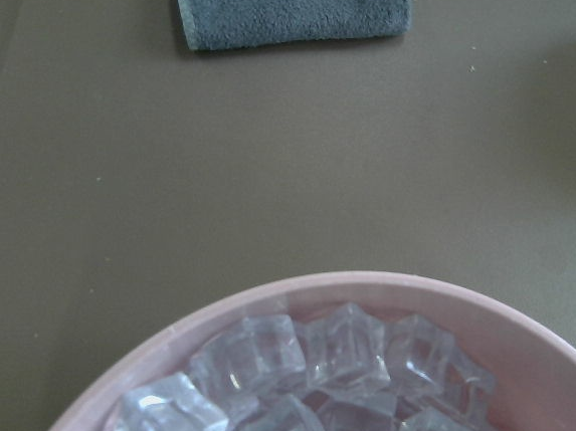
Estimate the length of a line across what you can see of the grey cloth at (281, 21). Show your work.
Actual size ≈ 12.1 cm
Endpoints: (183, 21), (410, 21)
Size in the image = 410 - 183 = 227 px
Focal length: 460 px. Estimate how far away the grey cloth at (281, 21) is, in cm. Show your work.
Distance from the camera = focal length * actual size / size in the image = 460 * 12.1 / 227 = 24.5 cm
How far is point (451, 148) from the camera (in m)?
0.256
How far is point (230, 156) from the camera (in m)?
0.238
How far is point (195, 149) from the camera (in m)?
0.236
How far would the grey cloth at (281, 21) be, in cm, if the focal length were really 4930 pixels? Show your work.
Distance from the camera = focal length * actual size / size in the image = 4930 * 12.1 / 227 = 262.8 cm
